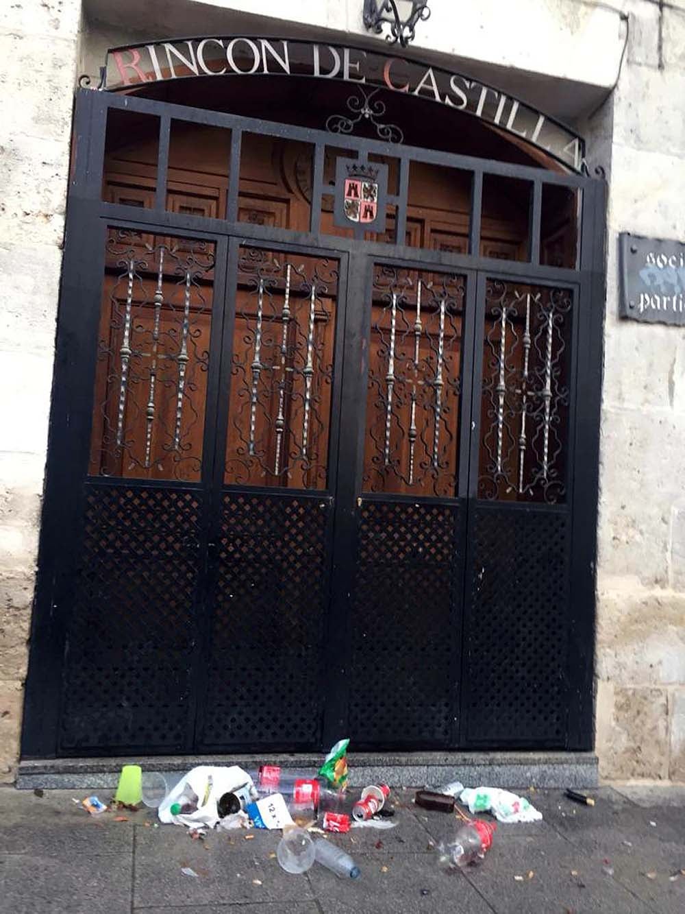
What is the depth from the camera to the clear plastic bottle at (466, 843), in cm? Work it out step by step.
Edge pixels: (446, 867), (493, 823)
Real span across the line of sight ≈ 28.3 cm
Span in pixels = √((493 − 446)² + (867 − 823)²) = 64 px
Focal length ≈ 810 px
Depth = focal length × real span ÷ span in pixels = 810 × 28.3 ÷ 64 = 358.2 cm
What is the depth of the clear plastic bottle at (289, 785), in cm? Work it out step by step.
Edge pixels: (256, 777), (321, 792)
Real span across the line of sight ≈ 32.5 cm
Span in pixels = √((321 − 256)² + (792 − 777)²) = 67 px
Depth = focal length × real span ÷ span in pixels = 810 × 32.5 ÷ 67 = 392.9 cm
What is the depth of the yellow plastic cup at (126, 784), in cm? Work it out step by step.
Edge pixels: (133, 764), (127, 807)
Real span across the line of sight ≈ 20.2 cm
Span in pixels = √((133 − 127)² + (807 − 764)²) = 43 px
Depth = focal length × real span ÷ span in pixels = 810 × 20.2 ÷ 43 = 380.5 cm
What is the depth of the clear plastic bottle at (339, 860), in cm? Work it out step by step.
Edge pixels: (313, 845), (359, 875)
Real span across the line of sight ≈ 22.6 cm
Span in pixels = √((359 − 313)² + (875 − 845)²) = 55 px
Depth = focal length × real span ÷ span in pixels = 810 × 22.6 ÷ 55 = 332.8 cm
